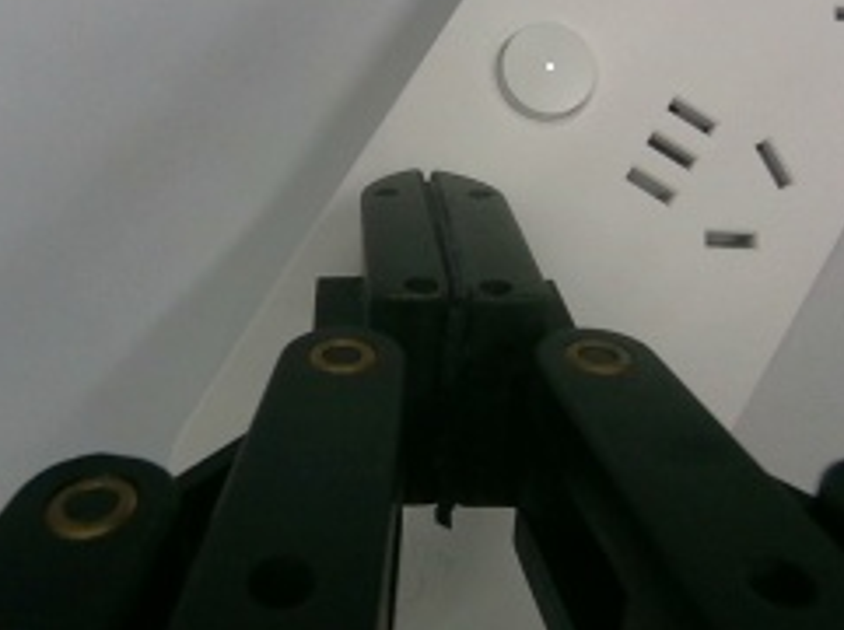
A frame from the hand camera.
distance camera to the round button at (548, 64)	11.3 centimeters
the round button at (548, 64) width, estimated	1.4 centimeters
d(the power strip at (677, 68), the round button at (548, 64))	2.1 centimeters
